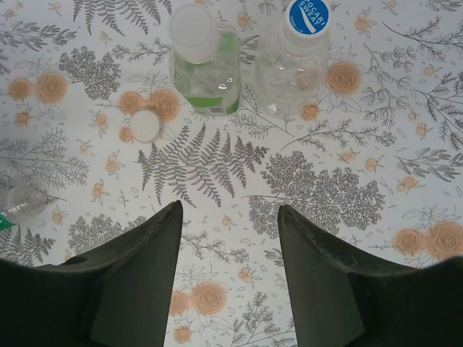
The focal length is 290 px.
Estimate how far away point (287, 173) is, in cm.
33.4
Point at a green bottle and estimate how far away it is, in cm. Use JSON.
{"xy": [210, 79], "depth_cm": 22.3}
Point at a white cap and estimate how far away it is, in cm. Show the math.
Position in the image: (145, 124)
Edges: (137, 140), (152, 111)
Size in pixels = √((152 - 137)² + (140 - 111)²) = 33 px
Actual size ≈ 3.9 cm
Depth = focal length · actual size / size in pixels = 290 · 3.9 / 33 = 34.3 cm
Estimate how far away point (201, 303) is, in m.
0.339
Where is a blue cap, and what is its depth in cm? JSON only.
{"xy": [308, 16], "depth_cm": 17.5}
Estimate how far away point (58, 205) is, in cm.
35.3
